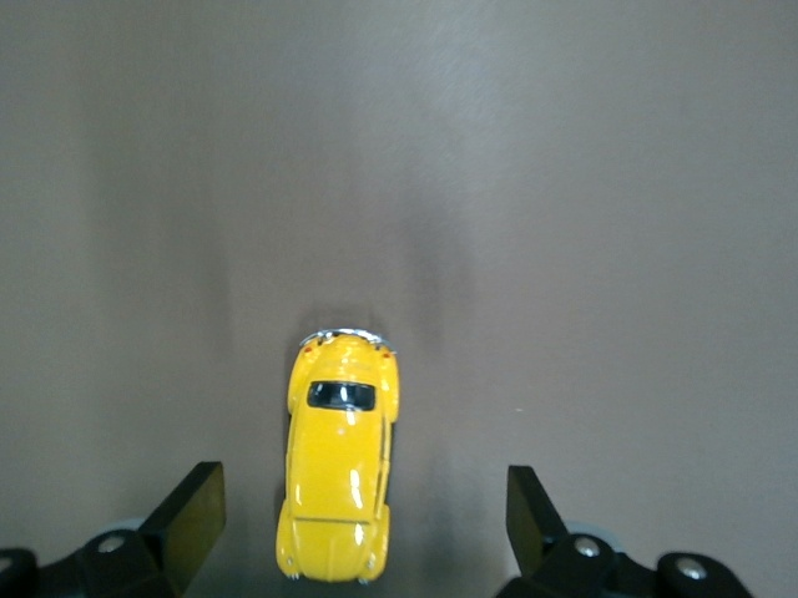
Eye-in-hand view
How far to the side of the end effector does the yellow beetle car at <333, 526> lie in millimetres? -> Maybe 15 mm to the left.
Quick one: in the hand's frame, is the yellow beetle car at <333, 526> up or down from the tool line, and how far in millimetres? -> Go 26 mm down.
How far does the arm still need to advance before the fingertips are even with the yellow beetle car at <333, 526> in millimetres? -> 12 mm.
